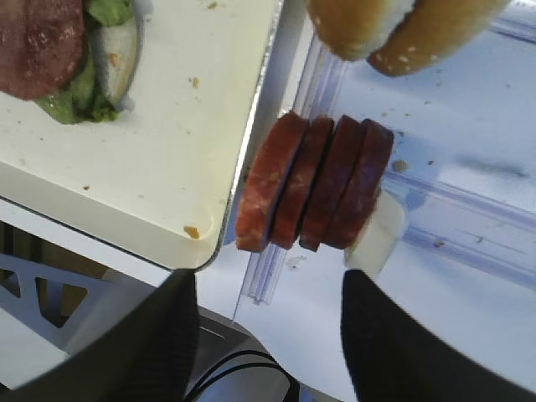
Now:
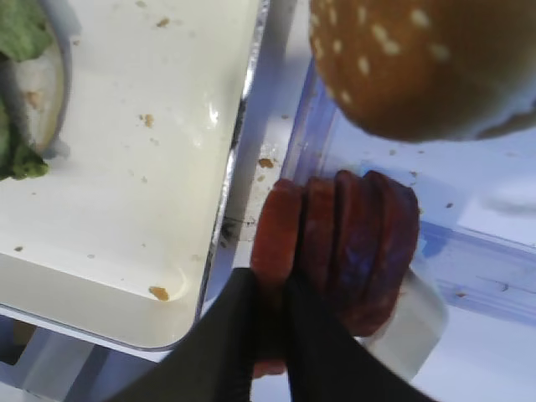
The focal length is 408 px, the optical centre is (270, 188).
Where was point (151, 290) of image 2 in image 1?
[185, 229]
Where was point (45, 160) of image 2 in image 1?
[116, 109]
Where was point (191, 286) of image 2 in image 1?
[216, 226]
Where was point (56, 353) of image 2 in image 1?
[96, 322]
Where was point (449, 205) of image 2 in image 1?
[430, 162]
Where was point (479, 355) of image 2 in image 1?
[459, 306]
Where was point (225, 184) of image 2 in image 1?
[248, 128]
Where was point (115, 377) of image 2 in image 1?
hidden
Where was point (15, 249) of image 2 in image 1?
[83, 187]
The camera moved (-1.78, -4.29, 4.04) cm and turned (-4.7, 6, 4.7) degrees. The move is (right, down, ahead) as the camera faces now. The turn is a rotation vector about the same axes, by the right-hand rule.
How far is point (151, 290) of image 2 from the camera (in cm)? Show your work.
Match in image 1: (185, 229)
Lens distortion: small
With the camera's turn undone = (185, 229) rotated by (4.7, -6, -4.7) degrees = (142, 205)
Shift in y = 205 - 290 = -85 px
Pixels from centre = 205 - 188 = 17 px
Depth = (focal length * move down - pixels from centre * move ahead) / shift = (408 * (-4.29) - 17 * 4.04) / (-85) = (-1750.32 - 68.68) / (-85) = -1819 / (-85) = 21.4 cm
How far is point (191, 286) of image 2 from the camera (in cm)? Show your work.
Match in image 1: (216, 226)
Lens distortion: small
With the camera's turn undone = (216, 226) rotated by (4.7, -6, -4.7) degrees = (174, 199)
Shift in y = 199 - 286 = -87 px
Pixels from centre = 199 - 188 = 11 px
Depth = (focal length * move down - pixels from centre * move ahead) / shift = (408 * (-4.29) - 11 * 4.04) / (-87) = (-1750.32 - 44.44) / (-87) = -1794.76 / (-87) = 20.6 cm
